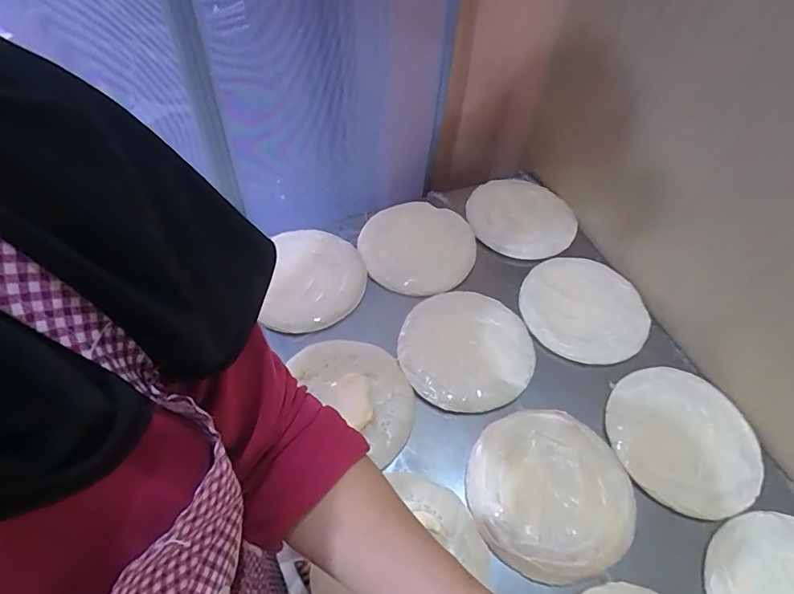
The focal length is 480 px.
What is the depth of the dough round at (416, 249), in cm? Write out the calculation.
Edge pixels: (357, 249), (476, 249)
Actual size ~ 21.1 cm
Apparent size = 476 - 357 = 119 px
Depth = focal length * actual size / apparent size = 480 * 21.1 / 119 = 85.1 cm
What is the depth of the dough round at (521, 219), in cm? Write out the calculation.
Edge pixels: (467, 219), (577, 219)
Actual size ~ 20.2 cm
Apparent size = 577 - 467 = 110 px
Depth = focal length * actual size / apparent size = 480 * 20.2 / 110 = 88.1 cm
